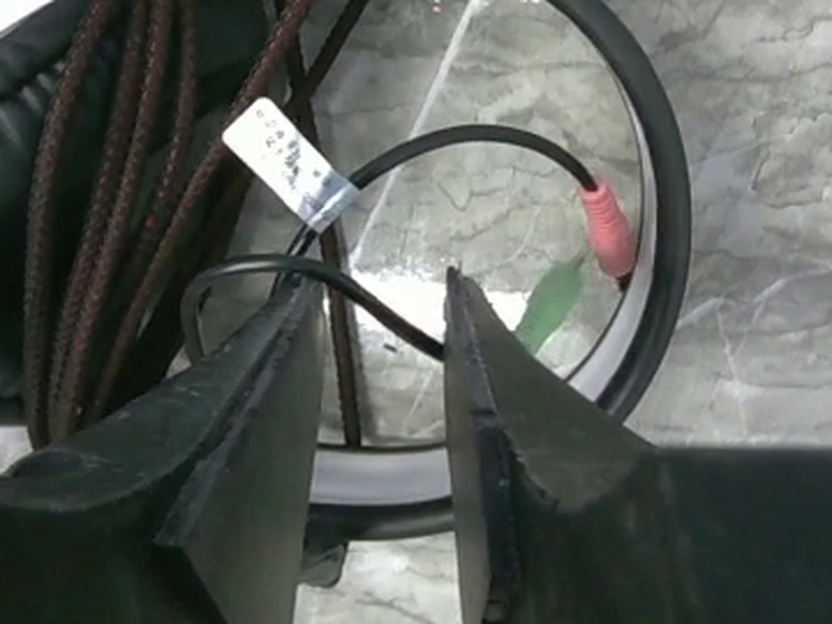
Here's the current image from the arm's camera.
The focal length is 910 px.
Seen from the camera, which is farther off, the small white tag seen at (260,137) or the pink plug seen at (608,229)?

The pink plug

Okay, and how long is the small white tag seen at (260,137), in centimeters?

2.6 cm

Can you estimate how wide the small white tag seen at (260,137) actually is, in centimeters?

1.1 cm

Checking: how far is the green plug seen at (551,303) from my camera right now, in centimeters?

22.6 cm

